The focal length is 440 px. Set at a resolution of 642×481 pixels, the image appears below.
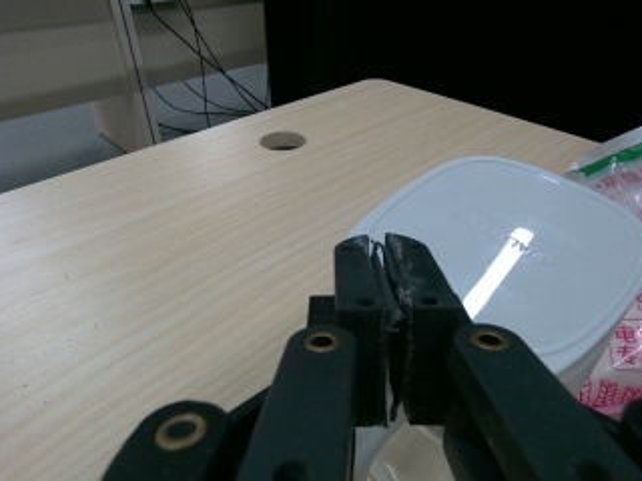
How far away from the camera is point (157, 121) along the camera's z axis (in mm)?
1570

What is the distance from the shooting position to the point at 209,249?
0.316m

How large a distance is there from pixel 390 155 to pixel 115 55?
4.127 ft

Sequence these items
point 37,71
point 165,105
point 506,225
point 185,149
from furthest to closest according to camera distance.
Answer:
point 165,105 > point 37,71 > point 185,149 > point 506,225

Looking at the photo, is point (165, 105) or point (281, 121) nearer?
point (281, 121)

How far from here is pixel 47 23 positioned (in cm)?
122.2

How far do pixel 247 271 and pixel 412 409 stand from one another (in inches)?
8.88

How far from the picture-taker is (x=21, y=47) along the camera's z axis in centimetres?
121.1

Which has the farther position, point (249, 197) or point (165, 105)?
point (165, 105)

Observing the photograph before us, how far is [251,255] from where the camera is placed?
12.23 inches

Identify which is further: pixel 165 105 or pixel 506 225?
pixel 165 105

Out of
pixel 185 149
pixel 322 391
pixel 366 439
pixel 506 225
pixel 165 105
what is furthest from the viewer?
pixel 165 105

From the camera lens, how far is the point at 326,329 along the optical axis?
75 mm

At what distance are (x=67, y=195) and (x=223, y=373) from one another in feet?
0.801

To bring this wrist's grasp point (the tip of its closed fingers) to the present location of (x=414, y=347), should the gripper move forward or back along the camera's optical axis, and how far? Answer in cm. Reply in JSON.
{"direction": "back", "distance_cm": 3.2}

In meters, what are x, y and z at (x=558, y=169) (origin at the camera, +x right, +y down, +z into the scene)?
(0.238, -0.071, 0.422)

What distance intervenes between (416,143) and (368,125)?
0.235ft

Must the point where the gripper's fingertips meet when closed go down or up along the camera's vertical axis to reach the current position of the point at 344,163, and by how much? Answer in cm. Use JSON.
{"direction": "up", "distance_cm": 8.4}

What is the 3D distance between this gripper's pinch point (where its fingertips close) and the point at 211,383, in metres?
0.149

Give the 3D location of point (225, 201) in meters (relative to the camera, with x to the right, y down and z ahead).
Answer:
(-0.080, -0.033, 0.369)

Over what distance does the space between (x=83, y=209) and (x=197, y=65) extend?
1.356m

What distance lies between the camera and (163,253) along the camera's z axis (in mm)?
311

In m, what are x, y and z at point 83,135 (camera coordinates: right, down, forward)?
(-1.062, -0.472, 1.984)

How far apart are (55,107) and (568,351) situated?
61.40 inches

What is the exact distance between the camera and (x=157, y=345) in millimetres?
244

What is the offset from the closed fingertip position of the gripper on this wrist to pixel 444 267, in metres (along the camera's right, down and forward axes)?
(0.023, 0.002, 0.022)

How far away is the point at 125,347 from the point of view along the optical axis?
0.242 m
